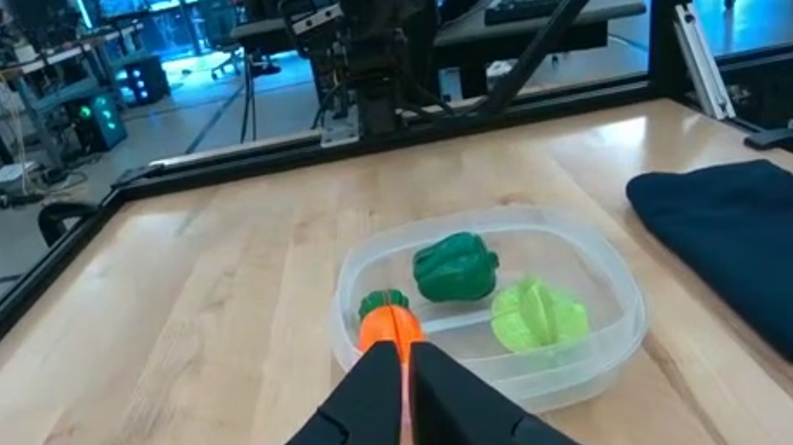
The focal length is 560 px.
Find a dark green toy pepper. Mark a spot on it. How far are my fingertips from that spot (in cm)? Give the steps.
Where the fingertips would meet: pixel (408, 371), depth ≈ 11.0 cm
Dark green toy pepper: pixel (457, 262), depth ≈ 37.9 cm
Forward = object depth - fingertip depth = 37.9 - 11.0 = 26.9 cm
Right of the fingertips ≈ 5.9 cm
Down from the fingertips ≈ -2.7 cm
Distance = sqrt(forward^2 + right^2 + down^2) = sqrt(26.9^2 + 5.9^2 + (-2.7)^2) = 27.7 cm
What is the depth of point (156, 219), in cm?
69.5
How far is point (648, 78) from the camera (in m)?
0.69
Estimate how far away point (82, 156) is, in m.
3.85
